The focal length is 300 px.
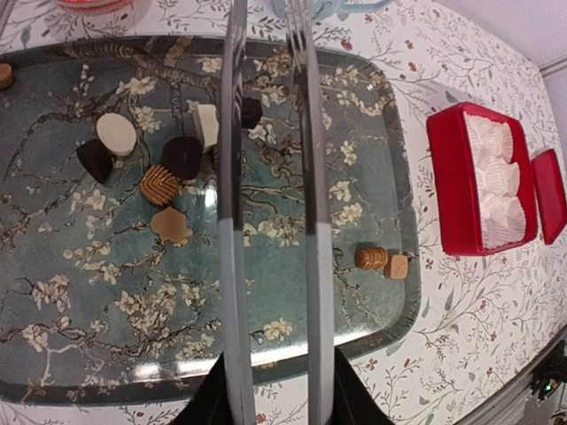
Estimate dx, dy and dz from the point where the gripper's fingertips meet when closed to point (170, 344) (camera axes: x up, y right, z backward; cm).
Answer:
(-5.8, -8.8, -12.0)

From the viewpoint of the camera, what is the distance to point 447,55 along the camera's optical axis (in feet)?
1.270

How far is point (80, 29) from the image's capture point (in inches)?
8.31

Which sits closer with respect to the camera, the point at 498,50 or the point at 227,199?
the point at 227,199

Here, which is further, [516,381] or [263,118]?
[516,381]

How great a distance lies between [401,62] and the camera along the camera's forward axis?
0.343m

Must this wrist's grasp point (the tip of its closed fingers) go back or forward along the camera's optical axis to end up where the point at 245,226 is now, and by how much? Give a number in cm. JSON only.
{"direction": "forward", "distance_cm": 15.1}

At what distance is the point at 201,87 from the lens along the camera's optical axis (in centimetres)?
24.4

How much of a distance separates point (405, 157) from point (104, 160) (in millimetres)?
282

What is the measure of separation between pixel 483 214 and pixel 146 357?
16.30 inches

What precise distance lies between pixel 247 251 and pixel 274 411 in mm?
159

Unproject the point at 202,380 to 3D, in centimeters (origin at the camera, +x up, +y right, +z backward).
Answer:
(-14.2, -6.5, -21.7)

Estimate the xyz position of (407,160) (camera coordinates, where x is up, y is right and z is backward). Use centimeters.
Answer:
(5.1, 13.6, -30.1)

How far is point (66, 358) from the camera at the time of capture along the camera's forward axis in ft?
0.596

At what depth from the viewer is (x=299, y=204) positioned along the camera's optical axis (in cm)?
26.3

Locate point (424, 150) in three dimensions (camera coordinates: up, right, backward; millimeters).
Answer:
(70, 176, -336)

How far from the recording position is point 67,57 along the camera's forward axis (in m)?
0.201

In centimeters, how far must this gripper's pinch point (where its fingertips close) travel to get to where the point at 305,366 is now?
17.4

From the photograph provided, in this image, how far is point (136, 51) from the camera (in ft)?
0.737

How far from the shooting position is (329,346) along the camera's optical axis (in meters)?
0.065

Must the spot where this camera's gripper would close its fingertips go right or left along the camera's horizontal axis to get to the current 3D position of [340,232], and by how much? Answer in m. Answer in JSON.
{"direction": "right", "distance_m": 0.055}

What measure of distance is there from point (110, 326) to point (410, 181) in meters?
0.311

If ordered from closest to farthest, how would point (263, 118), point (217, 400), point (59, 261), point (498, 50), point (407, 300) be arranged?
point (217, 400), point (59, 261), point (263, 118), point (407, 300), point (498, 50)

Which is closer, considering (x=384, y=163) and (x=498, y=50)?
(x=384, y=163)

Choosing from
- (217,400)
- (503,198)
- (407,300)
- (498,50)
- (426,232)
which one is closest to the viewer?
(217,400)

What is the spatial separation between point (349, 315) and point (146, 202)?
20.7 cm

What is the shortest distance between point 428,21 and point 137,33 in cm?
42.6
